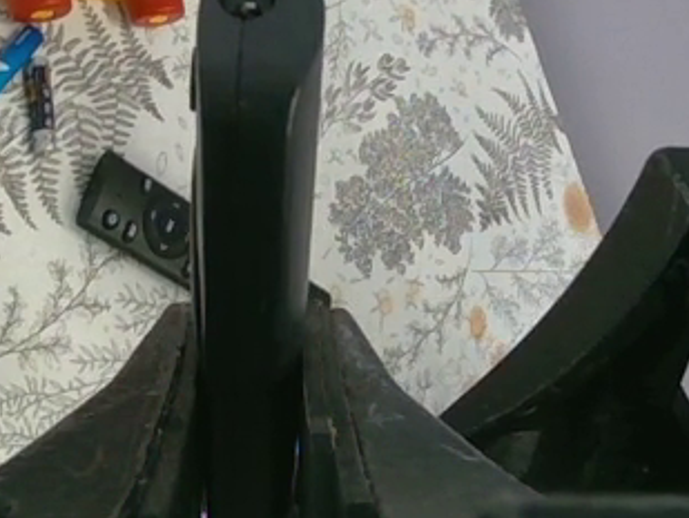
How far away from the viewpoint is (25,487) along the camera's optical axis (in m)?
0.077

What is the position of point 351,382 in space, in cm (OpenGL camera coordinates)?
(0.0, -1.4, -10.8)

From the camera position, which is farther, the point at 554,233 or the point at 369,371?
the point at 554,233

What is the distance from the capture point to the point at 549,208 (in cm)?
73.5

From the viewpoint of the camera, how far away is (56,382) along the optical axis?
402 mm

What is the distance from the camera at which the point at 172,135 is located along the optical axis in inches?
18.43

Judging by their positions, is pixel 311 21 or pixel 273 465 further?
pixel 273 465

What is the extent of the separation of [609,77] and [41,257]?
50.8 cm

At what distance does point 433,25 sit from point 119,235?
31.9 cm

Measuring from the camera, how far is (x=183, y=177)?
0.470m

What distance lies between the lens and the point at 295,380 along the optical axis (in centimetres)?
11.3

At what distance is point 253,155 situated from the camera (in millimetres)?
94

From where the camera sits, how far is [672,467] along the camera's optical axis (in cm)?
19.0

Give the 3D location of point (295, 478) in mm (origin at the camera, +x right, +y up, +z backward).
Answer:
(-6, -27, -120)

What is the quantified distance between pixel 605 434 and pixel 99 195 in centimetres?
28.5

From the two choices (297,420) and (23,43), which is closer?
(297,420)

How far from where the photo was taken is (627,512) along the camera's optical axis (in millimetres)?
35

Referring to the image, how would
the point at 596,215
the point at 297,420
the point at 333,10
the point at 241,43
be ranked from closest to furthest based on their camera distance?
the point at 241,43, the point at 297,420, the point at 333,10, the point at 596,215

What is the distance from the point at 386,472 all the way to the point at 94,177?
361 mm

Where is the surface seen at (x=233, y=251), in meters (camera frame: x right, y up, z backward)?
(-0.012, 0.001, -0.100)

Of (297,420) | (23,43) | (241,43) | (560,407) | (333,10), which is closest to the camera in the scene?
(241,43)

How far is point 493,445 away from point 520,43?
59.5cm

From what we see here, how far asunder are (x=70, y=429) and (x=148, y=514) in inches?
0.94
